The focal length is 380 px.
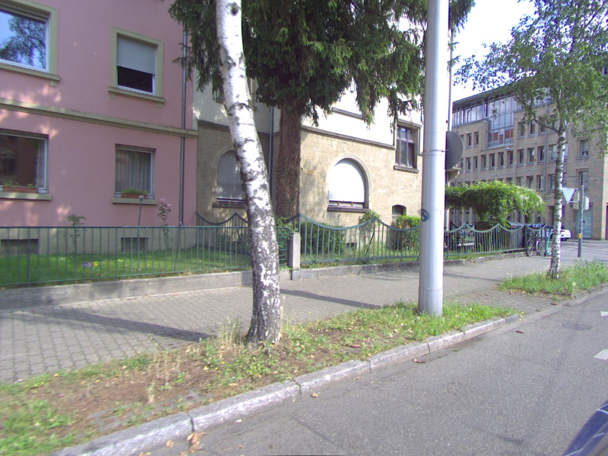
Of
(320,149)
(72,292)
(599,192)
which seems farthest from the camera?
(599,192)

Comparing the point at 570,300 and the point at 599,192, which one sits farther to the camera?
the point at 599,192

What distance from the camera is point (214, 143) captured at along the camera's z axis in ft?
43.9

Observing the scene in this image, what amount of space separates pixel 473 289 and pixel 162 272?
6.62m

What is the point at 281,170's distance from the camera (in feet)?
32.3

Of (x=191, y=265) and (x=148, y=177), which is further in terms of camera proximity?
(x=148, y=177)

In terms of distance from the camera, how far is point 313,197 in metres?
13.7

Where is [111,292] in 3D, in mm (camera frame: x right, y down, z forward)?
(-3057, 978, 6035)

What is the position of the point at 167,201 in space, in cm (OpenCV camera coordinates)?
(-449, -83, 1243)

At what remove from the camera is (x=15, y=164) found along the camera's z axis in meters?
13.8

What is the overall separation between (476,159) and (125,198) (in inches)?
1977

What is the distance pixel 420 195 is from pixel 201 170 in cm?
1009

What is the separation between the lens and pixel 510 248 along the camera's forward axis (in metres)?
15.9

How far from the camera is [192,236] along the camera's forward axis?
693 centimetres

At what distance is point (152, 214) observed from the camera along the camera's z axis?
12169 mm

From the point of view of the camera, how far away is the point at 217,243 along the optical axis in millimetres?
13540

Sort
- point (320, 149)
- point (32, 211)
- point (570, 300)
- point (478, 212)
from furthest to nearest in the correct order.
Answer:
point (478, 212) → point (320, 149) → point (32, 211) → point (570, 300)

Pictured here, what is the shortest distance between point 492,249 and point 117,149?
574 inches

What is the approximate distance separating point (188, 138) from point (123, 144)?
2.07m

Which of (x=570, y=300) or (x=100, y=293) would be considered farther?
(x=570, y=300)

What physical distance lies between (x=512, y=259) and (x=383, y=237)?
495 cm

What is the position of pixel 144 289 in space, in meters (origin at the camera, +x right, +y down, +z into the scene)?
(-2.67, 0.99, 6.34)

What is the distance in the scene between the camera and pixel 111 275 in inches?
258
